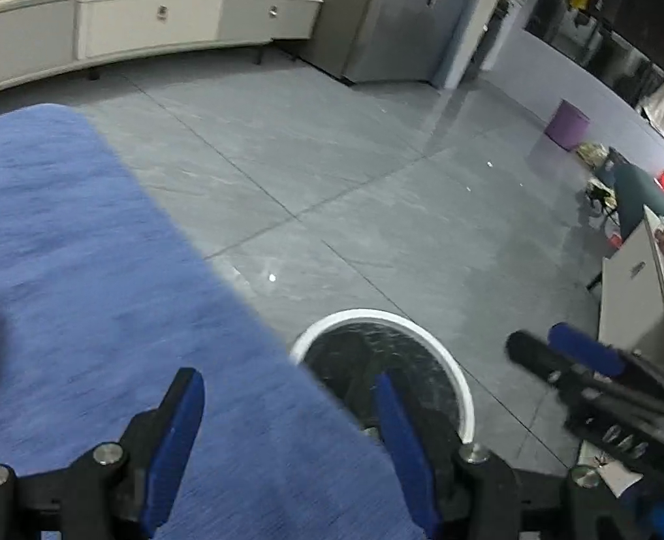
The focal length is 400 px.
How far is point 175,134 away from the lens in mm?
1120

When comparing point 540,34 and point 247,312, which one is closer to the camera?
point 247,312

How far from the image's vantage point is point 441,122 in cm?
199.7

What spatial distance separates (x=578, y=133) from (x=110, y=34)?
3407 mm

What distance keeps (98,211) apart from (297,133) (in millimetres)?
1230

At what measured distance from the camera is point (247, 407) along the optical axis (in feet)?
0.58

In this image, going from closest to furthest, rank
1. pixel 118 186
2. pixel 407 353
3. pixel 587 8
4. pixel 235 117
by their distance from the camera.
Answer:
pixel 118 186
pixel 407 353
pixel 235 117
pixel 587 8

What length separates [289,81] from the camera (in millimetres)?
1686

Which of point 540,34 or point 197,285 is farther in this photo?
point 540,34

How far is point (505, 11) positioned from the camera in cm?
265.7

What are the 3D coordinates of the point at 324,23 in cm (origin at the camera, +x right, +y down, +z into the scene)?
(-0.8, -123.3, 173.4)

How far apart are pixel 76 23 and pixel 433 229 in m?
1.35

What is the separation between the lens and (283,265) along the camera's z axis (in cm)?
91.4

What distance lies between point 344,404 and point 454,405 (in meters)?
0.19

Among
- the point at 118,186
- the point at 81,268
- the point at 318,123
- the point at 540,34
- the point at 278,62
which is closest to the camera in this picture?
the point at 81,268

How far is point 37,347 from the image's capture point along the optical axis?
15.3 centimetres

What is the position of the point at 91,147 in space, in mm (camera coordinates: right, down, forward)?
(-181, -94, 255)

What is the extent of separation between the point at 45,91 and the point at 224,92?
0.71 m

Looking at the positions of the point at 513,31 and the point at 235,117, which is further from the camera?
the point at 513,31

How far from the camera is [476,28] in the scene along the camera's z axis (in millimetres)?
2255

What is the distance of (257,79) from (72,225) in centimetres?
161.9

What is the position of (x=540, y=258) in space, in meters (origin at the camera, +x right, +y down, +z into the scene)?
(0.809, -0.043, 1.402)

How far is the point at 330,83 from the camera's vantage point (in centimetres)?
183.1
